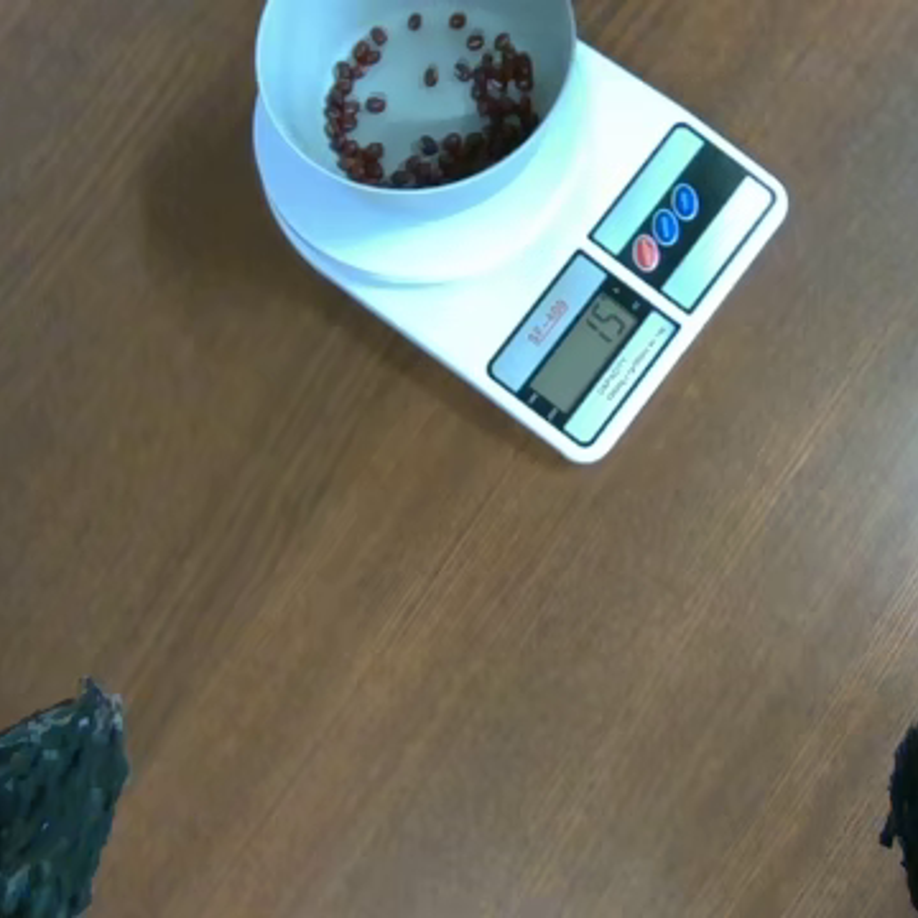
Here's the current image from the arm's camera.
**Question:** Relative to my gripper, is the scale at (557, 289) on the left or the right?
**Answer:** right

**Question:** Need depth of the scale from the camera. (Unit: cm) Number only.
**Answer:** 35

